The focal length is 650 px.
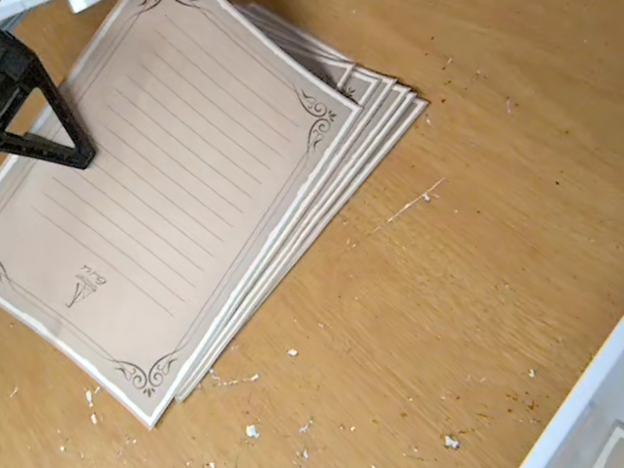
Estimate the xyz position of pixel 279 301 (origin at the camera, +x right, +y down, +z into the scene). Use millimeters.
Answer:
(-25, 41, 450)

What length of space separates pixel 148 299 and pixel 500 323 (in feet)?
0.757

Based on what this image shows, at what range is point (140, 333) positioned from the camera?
0.464 metres

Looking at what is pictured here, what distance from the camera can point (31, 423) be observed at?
0.461 metres

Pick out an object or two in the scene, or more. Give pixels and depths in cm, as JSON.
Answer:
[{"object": "stationery paper sheet", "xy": [174, 190], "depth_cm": 48.2}]

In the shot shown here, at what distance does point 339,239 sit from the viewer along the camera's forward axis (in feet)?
1.497

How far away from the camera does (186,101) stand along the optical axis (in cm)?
48.4

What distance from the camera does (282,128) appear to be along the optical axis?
48.5 cm

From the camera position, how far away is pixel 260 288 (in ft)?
1.481

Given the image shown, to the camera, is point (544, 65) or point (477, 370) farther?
point (544, 65)

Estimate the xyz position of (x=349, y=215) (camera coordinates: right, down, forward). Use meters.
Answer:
(0.022, -0.014, 0.460)

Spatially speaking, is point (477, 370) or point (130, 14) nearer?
point (477, 370)

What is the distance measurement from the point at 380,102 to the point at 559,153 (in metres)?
0.116

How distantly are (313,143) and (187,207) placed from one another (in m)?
0.103

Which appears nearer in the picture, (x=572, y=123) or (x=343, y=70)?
(x=572, y=123)

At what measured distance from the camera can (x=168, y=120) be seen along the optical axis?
1.588 feet

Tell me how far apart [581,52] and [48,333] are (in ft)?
1.367

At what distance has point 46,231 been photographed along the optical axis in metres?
0.489
